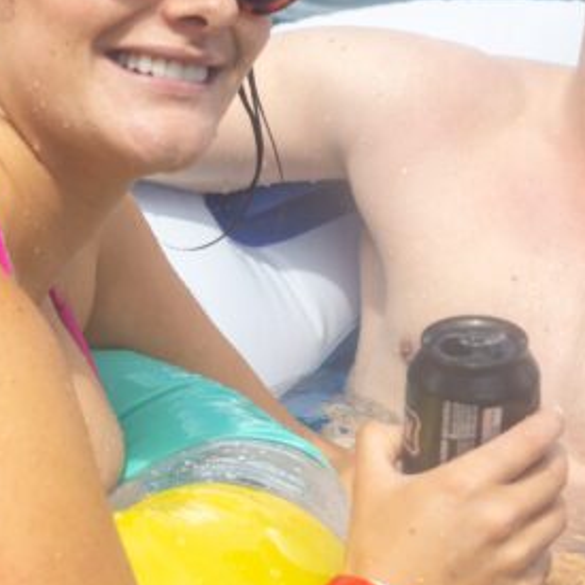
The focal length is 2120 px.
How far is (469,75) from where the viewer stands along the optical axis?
3.17 meters

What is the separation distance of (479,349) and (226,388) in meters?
0.67

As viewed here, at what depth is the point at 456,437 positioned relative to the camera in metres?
1.91

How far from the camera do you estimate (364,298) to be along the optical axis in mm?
3281

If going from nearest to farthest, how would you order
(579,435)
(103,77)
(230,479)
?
(103,77), (230,479), (579,435)

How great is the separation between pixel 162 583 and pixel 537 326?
1.12 meters

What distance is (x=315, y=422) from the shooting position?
320 centimetres

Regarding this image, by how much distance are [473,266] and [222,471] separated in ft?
2.88

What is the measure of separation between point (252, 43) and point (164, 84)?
0.14m

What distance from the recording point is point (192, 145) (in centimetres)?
189

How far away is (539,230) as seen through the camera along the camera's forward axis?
3.04 meters

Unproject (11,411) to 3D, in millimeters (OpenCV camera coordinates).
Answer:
(-220, 93, 1669)

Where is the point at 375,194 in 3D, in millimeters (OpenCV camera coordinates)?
(124, -146, 3158)

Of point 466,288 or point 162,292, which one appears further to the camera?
point 466,288

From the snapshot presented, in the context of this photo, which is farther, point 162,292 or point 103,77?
point 162,292

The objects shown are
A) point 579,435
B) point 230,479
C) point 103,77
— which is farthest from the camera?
point 579,435

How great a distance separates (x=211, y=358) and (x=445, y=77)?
773 millimetres

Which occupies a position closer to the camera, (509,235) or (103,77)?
(103,77)

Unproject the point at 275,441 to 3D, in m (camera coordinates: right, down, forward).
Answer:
(-0.02, 0.17, 2.38)

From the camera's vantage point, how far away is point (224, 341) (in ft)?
8.58

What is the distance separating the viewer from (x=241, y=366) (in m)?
2.63

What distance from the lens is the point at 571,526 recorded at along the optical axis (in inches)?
112

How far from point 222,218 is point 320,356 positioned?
0.28 metres
